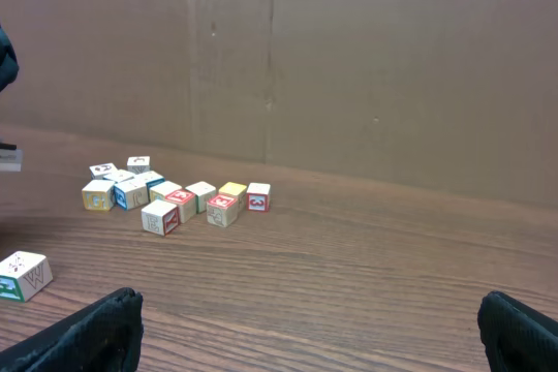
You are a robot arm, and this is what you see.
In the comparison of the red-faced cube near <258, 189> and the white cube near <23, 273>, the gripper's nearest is the white cube.
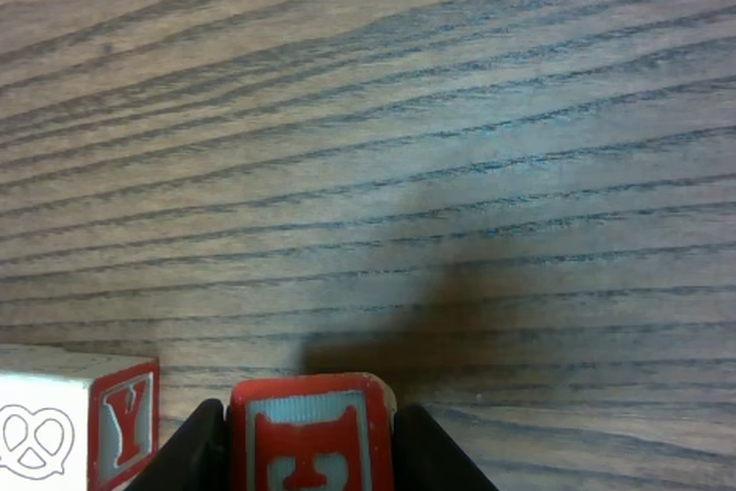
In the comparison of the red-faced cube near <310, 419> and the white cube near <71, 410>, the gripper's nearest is the red-faced cube.
